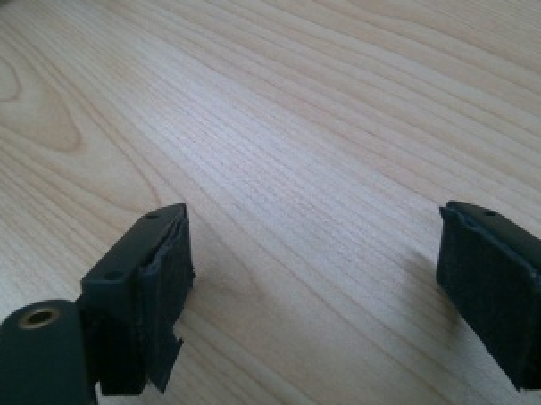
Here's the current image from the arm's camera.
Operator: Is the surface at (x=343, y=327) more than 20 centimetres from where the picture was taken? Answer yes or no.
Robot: no
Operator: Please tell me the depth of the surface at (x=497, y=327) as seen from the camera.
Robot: Somewhere near 7.1 centimetres.
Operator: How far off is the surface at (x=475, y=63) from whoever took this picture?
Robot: Looks like 14.9 centimetres.
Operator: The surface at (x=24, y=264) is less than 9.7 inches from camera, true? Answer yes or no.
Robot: yes
